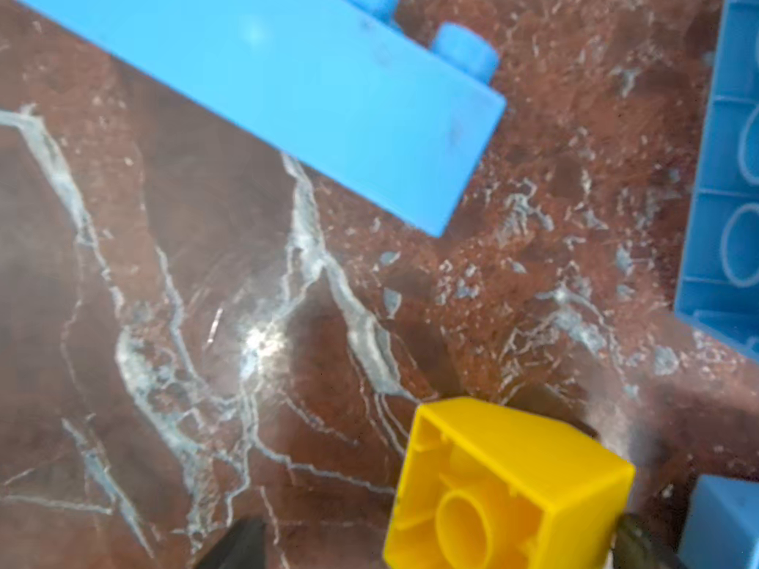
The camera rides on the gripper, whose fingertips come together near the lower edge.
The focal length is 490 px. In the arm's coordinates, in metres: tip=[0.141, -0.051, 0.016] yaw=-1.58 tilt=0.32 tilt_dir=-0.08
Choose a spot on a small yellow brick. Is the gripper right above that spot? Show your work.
Small yellow brick: at (504, 535)
Where the gripper would land: (432, 550)
Offset right in the picture ≈ 0.012 m
Offset up in the picture ≈ 0.010 m
Picture right, in the arm's axes = (cos(yaw), sin(yaw)) = (cos(-1.58), sin(-1.58)) = (-0.009, -1.000)
Picture up, in the arm's axes = (-sin(yaw), cos(yaw)) = (1.000, -0.009)
Move = offset right * picture right + offset up * picture up = 0.012 * (-0.009, -1.000) + 0.010 * (1.000, -0.009) = (0.010, -0.012) m
Target = tip + move = (0.141, -0.051) + (0.010, -0.012) = (0.151, -0.063) m
Distance to move = sqrt(0.010^2 + (-0.012)^2) = 0.016 m
Lined up (within 0.02 m)? 0.016 < 0.02, so yes
